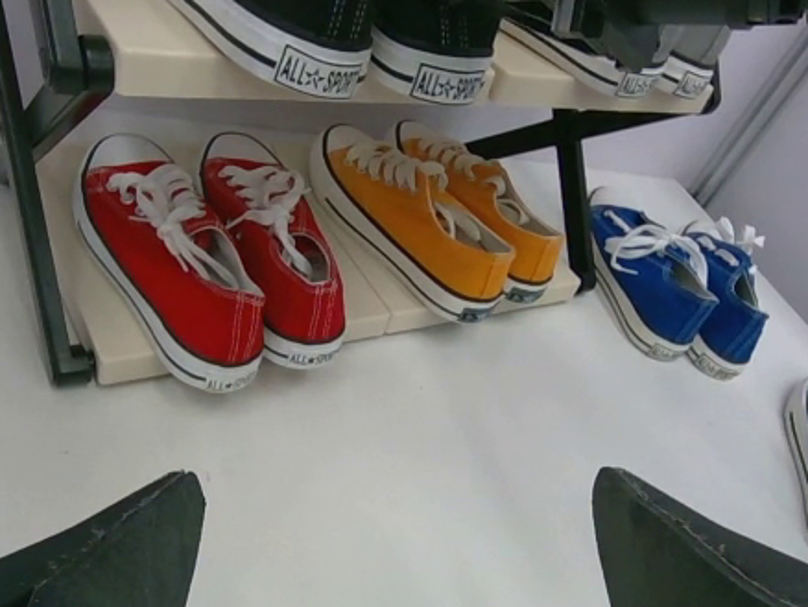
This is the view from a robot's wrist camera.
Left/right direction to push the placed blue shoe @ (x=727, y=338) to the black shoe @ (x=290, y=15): left.
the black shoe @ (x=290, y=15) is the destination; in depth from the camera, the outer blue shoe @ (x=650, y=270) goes closer
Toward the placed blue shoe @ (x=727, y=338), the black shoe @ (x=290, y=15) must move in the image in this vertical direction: down.
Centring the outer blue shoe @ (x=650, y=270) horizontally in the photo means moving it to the left.
